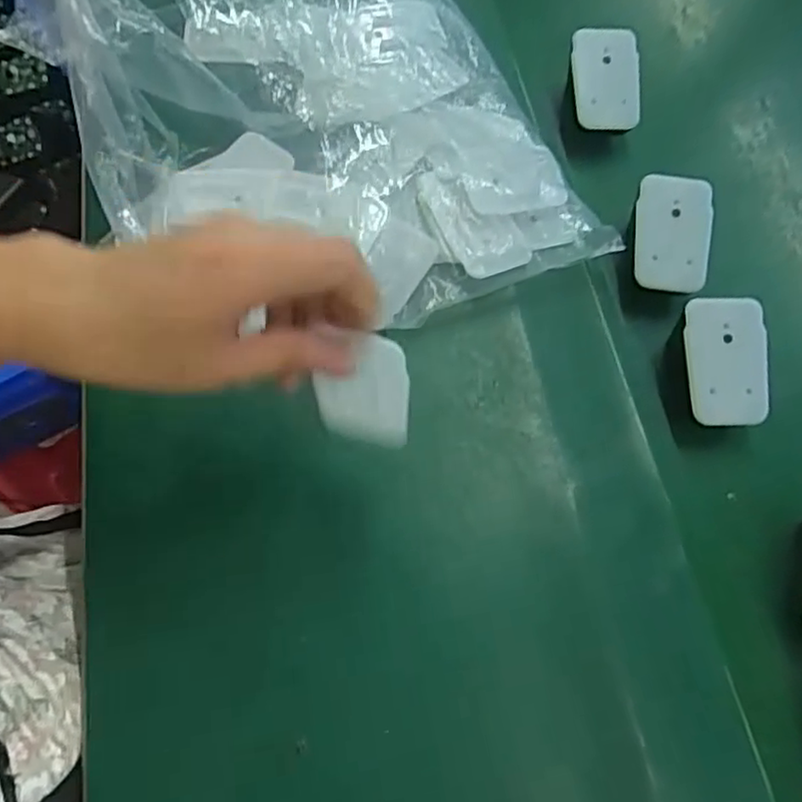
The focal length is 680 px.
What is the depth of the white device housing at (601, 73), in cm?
43.9
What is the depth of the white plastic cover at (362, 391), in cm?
29.0
